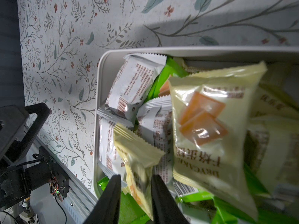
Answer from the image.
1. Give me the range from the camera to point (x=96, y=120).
~153 mm
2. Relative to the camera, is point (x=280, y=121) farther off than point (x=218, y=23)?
No
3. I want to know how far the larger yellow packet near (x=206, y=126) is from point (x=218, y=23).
~104 mm
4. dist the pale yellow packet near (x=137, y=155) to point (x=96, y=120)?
~85 mm
